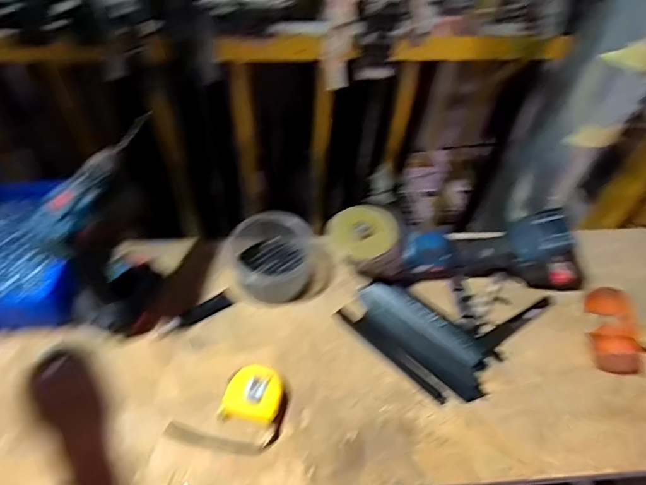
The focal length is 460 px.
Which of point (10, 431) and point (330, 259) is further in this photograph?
point (330, 259)

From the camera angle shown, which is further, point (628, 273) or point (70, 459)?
point (628, 273)

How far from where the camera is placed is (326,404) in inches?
22.88

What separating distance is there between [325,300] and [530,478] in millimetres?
338

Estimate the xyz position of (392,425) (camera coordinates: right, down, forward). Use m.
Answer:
(0.086, 0.229, 0.575)

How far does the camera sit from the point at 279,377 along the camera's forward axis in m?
0.60

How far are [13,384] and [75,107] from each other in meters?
0.47

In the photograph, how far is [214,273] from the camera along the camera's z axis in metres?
0.68

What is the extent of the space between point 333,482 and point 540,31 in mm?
680

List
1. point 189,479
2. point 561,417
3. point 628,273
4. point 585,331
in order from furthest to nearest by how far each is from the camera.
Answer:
point 628,273, point 585,331, point 561,417, point 189,479

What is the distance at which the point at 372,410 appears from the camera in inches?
22.86

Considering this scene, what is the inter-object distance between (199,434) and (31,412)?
0.21m

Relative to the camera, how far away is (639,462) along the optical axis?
1.857 ft

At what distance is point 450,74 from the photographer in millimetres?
1733

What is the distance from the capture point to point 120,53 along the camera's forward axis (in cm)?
63.5

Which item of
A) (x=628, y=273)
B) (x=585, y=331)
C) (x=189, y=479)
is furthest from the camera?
(x=628, y=273)

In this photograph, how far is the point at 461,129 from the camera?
1.81 metres

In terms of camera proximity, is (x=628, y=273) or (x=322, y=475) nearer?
(x=322, y=475)

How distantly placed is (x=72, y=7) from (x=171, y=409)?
1.675 ft

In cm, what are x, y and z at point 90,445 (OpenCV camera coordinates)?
(-27.3, 23.9, 54.2)

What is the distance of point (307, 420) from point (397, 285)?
0.746 ft

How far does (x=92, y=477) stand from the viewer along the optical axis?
1.714ft

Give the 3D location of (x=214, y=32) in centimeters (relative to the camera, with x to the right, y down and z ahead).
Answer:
(-14.6, -28.4, 62.4)
